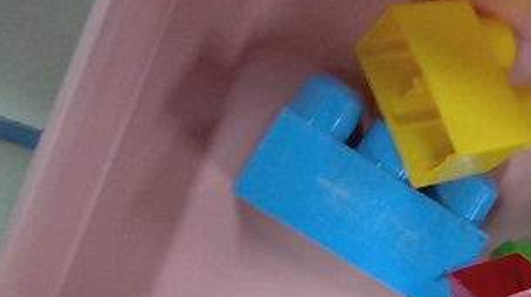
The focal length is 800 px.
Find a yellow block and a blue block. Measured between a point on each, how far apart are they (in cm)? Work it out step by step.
Yellow block: at (435, 59), depth ~ 28.7 cm
Blue block: at (345, 197), depth ~ 30.3 cm
Offset in the image plane ~ 6.0 cm
Depth offset = 30.3 - 28.7 = 1.6 cm
Total distance = sqrt(offset in the image plane**2 + depth offset**2) = sqrt(6.0**2 + 1.6**2) = 6.2 cm
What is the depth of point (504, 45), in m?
0.316
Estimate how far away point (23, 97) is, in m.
0.316
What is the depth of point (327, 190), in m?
0.302
